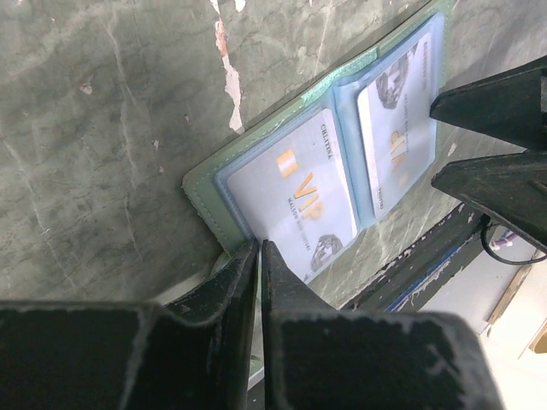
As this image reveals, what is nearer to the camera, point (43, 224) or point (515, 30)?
point (43, 224)

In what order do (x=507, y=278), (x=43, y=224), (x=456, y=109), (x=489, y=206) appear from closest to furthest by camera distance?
(x=43, y=224) < (x=489, y=206) < (x=456, y=109) < (x=507, y=278)

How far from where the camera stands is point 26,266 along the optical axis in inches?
3.95

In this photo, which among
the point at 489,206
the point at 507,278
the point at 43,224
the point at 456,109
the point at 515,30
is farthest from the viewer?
the point at 507,278

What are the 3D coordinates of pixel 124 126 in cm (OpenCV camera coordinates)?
(-4.5, -2.4, 10.1)

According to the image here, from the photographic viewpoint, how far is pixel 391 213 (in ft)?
0.76

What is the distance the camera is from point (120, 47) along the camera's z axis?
0.09 meters

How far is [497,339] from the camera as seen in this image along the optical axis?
79.6cm

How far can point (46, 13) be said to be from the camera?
0.259ft

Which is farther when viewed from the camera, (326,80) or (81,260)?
(326,80)

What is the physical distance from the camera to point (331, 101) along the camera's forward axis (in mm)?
143

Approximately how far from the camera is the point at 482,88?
16.9 centimetres

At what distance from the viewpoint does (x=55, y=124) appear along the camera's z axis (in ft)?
0.29

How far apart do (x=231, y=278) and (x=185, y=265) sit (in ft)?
0.15

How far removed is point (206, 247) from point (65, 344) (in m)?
0.11

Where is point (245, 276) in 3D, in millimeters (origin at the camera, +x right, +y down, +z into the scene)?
(-8, 21, 101)

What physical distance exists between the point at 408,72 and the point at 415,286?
222mm

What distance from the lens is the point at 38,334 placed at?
1.27 inches

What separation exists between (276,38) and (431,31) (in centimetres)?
9.0

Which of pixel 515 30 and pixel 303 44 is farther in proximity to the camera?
pixel 515 30

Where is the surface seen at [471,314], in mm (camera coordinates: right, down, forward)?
(355, 192, 592)

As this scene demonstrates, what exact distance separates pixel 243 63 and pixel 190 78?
20mm

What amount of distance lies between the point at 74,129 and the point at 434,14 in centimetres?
16.7
